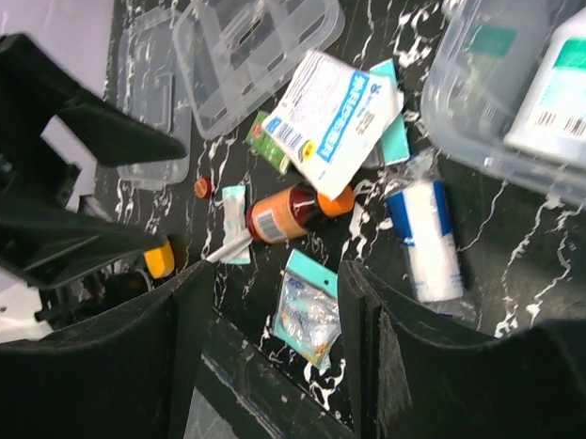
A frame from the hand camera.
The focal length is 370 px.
Query: Compute the depth of the point at x=501, y=23 in camera coordinates. In cm, please.
Result: 23.8 centimeters
Query: How much distance separates the camera from the point at x=22, y=118 (cm)?
Result: 22.9 centimeters
Query: Check which of the point at x=378, y=179 and the point at x=177, y=370 is farther from the camera.
Result: the point at x=378, y=179
Query: Is distance camera to the point at x=365, y=17 smaller than 20 centimeters? (Y/N)
Result: N
Query: what is distance of the point at x=576, y=248 to the camera
In cm, please.
Result: 21.5 centimeters
